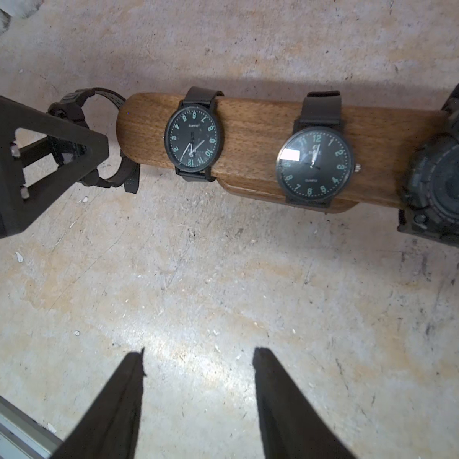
sideways + vertical offset from gripper axis to the sport watch near (316, 161)
No need to be exact.
0.06 meters right and 0.05 meters up
Before grasping the chunky watch near (194, 132), what lateral and vertical alignment move is needed? No need to be exact.
0.00 meters left and 0.06 meters up
Forward gap along the gripper's pointing direction between gripper tips and the sport watch near (316, 161)? No need to be exact.
0.08 meters
please estimate depth for the chunky watch near (194, 132)
No need to be exact.
0.17 meters
